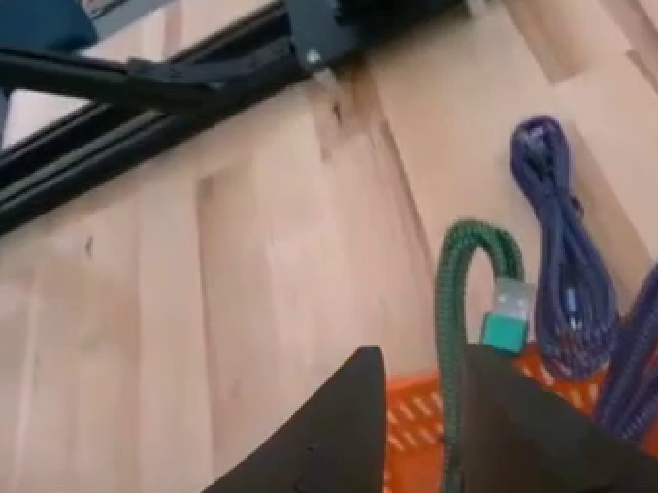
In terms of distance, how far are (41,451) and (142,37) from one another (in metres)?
0.36

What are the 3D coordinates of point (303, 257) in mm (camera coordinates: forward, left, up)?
(362, 14, -6)

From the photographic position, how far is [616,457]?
6.5 cm

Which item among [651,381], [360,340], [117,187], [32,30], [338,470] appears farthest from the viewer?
[32,30]

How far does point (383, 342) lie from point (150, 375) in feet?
0.47

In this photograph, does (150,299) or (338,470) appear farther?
(150,299)

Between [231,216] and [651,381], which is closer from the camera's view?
[651,381]

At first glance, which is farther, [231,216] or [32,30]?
[32,30]

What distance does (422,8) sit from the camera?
390 mm

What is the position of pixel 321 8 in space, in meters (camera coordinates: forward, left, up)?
(0.429, 0.004, 0.160)

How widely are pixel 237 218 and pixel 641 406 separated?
26.9 centimetres

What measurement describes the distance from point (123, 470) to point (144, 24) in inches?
15.88

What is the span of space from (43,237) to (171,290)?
15.1 cm

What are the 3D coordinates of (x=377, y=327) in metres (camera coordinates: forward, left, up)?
(0.317, -0.025, -0.041)

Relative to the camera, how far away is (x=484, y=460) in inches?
3.32

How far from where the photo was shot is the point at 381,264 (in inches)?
13.22

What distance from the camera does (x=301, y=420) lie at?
0.241 ft

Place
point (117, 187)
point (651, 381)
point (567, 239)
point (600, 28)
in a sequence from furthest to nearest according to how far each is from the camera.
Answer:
point (117, 187), point (600, 28), point (567, 239), point (651, 381)

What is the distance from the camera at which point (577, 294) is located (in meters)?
0.21

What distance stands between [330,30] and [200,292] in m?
0.19

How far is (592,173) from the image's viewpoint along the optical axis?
306 millimetres

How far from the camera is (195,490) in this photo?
1.038ft

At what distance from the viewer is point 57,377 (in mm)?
402
